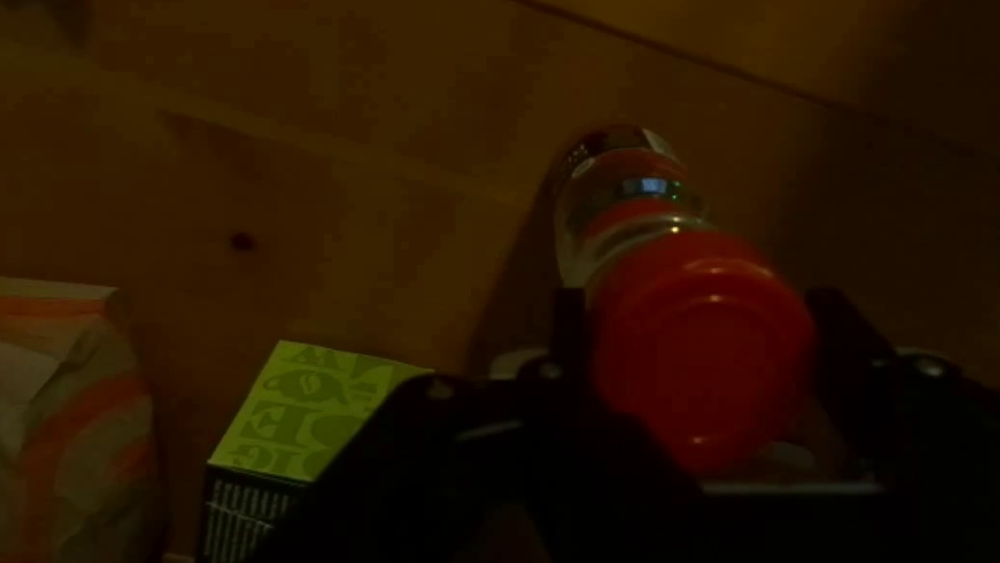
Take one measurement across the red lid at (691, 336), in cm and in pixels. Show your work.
Actual size ≈ 5.3 cm
Edge pixels: (617, 262), (785, 429)
Apparent size = √((785 - 617)² + (429 - 262)²) = 237 px
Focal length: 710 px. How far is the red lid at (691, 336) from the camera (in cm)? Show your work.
Distance from the camera = focal length × actual size / apparent size = 710 × 5.3 / 237 = 15.9 cm
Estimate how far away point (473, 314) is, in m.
0.309
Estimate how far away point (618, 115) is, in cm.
28.0
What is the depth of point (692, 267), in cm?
14.8
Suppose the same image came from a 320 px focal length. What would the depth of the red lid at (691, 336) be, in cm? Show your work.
Distance from the camera = focal length × actual size / apparent size = 320 × 5.3 / 237 = 7.2 cm
